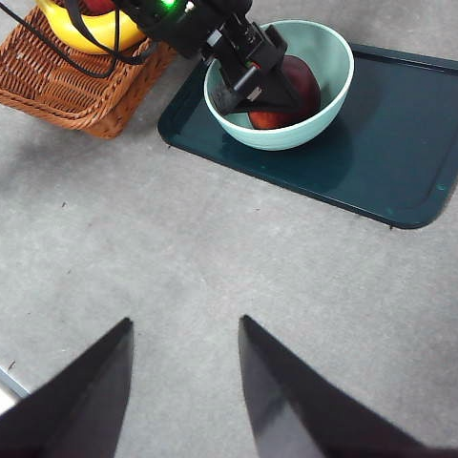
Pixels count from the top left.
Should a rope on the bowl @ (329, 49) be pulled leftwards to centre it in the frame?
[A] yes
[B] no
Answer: [A] yes
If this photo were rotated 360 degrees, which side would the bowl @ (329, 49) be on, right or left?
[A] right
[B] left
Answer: [A] right
